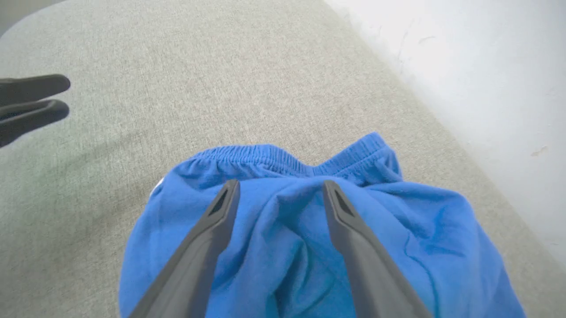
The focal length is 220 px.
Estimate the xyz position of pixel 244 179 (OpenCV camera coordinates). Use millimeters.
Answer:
(-21, 12, 127)

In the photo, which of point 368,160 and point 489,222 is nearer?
point 368,160

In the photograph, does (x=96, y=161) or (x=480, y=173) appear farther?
(x=480, y=173)

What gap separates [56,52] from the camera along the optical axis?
239mm

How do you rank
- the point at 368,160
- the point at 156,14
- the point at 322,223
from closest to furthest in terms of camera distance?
the point at 322,223, the point at 368,160, the point at 156,14

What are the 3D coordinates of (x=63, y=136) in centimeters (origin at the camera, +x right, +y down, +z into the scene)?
(-18.8, -1.9, 18.4)

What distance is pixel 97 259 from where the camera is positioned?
0.142m

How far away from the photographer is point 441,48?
32.0cm

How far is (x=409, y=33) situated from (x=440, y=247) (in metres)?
0.376

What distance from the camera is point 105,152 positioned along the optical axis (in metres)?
0.175

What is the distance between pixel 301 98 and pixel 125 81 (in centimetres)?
17.4

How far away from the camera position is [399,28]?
0.370 meters

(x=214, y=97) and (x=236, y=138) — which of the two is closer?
(x=236, y=138)

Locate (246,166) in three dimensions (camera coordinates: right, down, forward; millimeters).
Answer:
(-19, 5, 126)

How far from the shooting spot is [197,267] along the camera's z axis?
63 mm

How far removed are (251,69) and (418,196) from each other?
0.195 m

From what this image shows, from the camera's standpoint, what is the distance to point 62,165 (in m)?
0.172

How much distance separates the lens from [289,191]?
0.108 metres

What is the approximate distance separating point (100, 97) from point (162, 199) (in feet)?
0.540

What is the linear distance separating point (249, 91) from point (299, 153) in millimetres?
84

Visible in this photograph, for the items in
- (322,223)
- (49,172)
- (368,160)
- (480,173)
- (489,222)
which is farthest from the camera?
(480,173)

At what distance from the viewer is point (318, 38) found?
288 mm

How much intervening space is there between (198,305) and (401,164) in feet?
0.644
